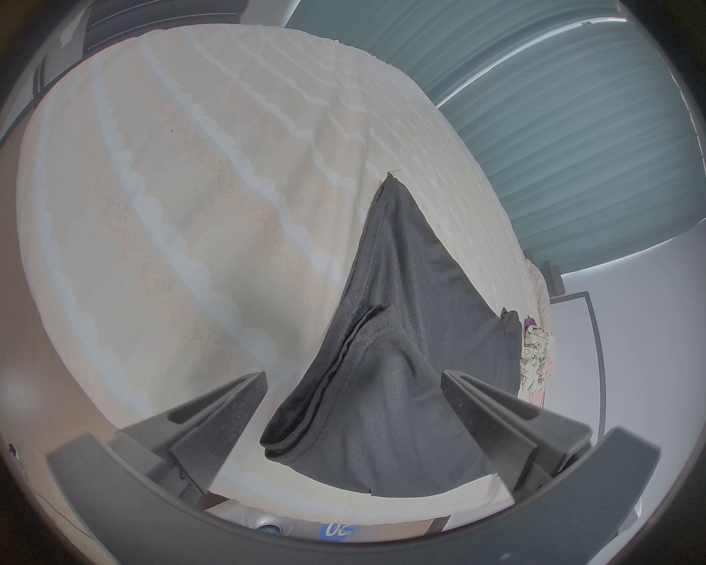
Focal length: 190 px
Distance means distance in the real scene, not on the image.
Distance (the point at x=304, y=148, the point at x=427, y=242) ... 18.4 cm
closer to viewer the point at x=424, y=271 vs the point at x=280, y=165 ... The point at x=280, y=165
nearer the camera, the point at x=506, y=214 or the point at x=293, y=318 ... The point at x=293, y=318
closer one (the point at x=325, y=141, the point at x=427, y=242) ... The point at x=325, y=141
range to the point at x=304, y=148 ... 16.2 cm
